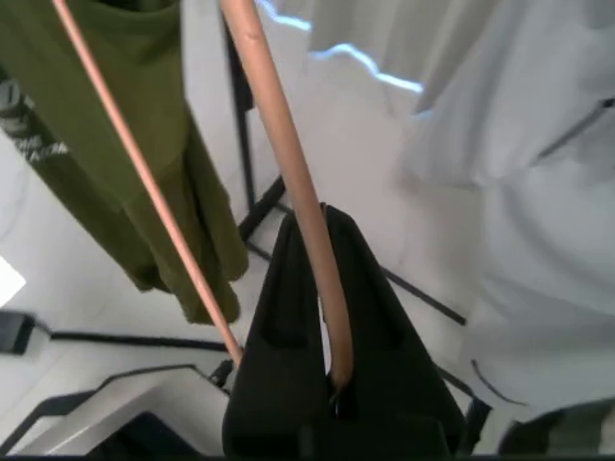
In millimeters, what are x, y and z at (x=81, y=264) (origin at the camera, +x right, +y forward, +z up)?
(-609, 1080, -91)

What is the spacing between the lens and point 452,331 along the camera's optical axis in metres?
1.08

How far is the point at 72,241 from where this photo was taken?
110.1cm

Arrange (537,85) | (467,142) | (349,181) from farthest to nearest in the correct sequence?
(349,181) > (467,142) > (537,85)

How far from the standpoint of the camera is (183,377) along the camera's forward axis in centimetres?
76.0

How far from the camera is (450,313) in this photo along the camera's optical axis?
3.594 ft

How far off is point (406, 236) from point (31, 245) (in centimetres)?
103.2

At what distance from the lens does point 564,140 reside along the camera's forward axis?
0.44 m

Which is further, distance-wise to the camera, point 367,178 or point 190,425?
point 367,178

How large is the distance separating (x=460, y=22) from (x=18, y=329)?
136.1 cm

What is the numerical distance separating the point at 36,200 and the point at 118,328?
1.504ft

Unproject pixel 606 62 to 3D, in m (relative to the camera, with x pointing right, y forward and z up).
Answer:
(0.283, 0.410, 0.160)

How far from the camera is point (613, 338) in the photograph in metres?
0.41

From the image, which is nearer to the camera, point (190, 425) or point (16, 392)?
point (190, 425)

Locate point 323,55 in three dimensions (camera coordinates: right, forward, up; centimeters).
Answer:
(5.2, 143.0, 59.9)

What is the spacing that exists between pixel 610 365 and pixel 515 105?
0.29 metres

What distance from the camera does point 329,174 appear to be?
123.4 centimetres

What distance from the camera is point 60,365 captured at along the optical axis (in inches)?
38.65

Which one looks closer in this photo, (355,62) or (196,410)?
(196,410)

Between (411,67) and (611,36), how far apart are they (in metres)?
0.95

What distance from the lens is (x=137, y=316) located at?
1044 mm

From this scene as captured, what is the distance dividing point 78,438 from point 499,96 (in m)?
0.85

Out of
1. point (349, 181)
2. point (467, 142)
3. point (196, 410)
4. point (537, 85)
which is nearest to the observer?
point (537, 85)
